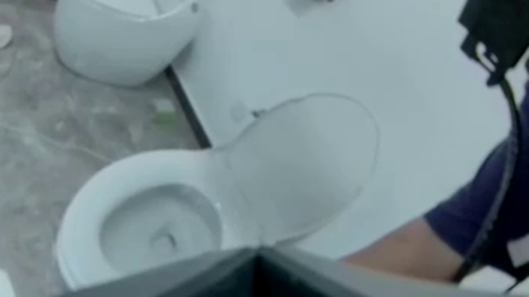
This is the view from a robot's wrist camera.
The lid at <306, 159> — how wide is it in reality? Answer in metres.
about 0.427 metres
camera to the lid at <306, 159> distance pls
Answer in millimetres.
about 615 millimetres
